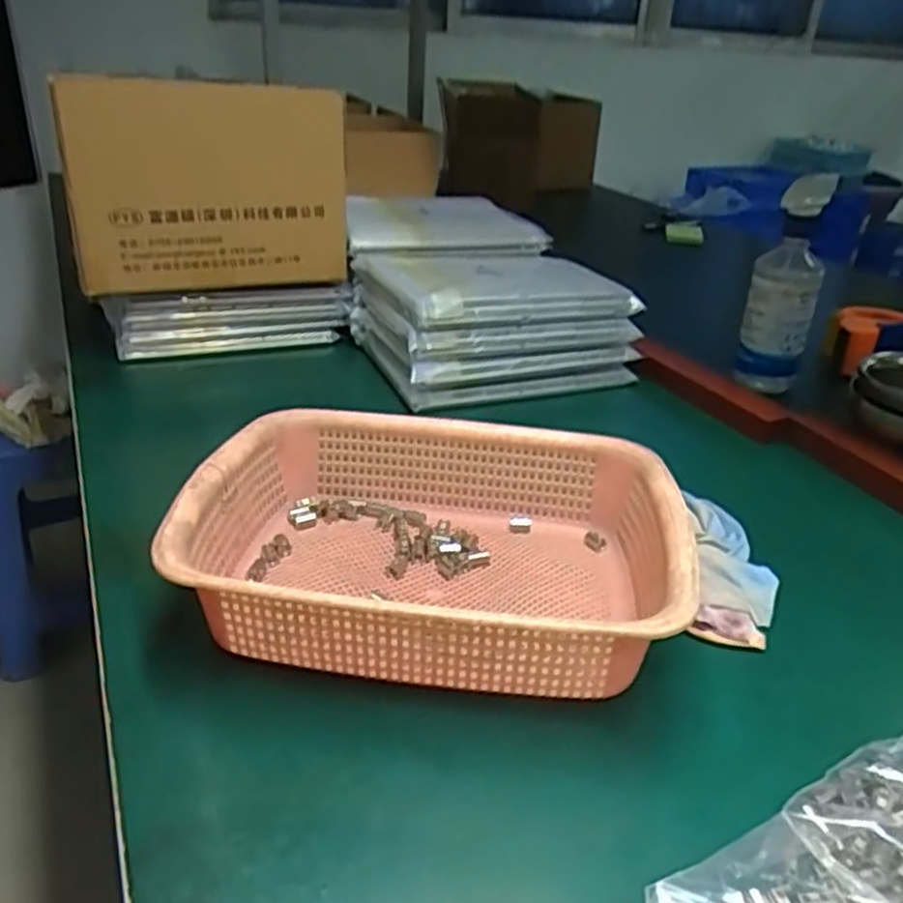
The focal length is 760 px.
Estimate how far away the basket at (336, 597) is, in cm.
47.6
